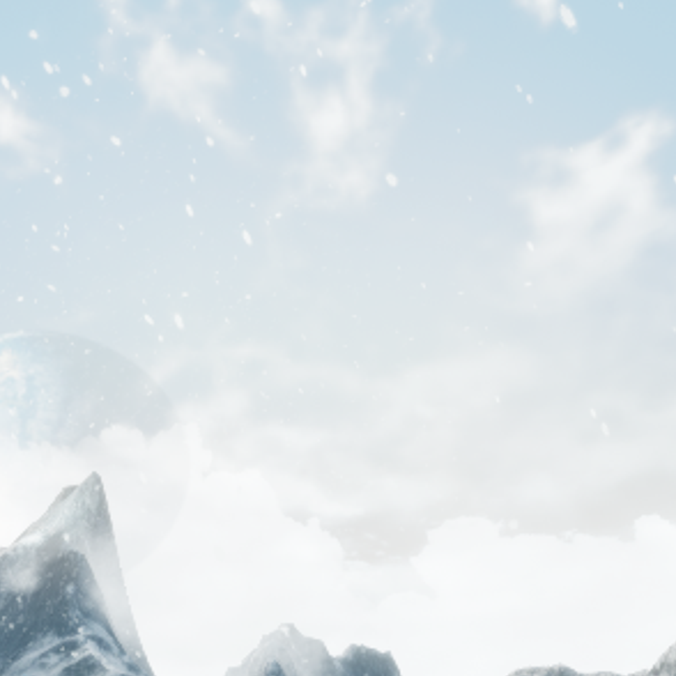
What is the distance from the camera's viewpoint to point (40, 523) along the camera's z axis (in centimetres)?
7068

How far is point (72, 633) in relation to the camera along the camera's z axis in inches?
2044

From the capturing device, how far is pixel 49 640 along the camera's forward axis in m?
50.8

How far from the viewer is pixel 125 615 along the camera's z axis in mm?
65093

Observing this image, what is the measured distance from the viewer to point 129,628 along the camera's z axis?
64.2 meters

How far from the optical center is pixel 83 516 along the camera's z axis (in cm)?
6915

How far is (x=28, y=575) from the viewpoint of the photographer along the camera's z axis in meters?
60.9

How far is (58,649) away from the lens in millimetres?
48505
